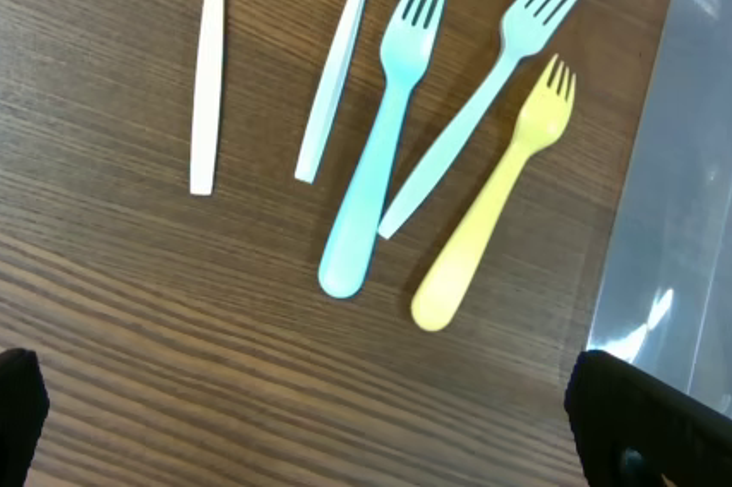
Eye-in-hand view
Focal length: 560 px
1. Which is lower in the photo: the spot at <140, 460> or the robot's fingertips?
the spot at <140, 460>
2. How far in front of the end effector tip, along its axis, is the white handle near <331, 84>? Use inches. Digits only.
7.2
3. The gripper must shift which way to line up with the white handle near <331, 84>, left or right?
right
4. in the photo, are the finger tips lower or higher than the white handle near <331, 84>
lower
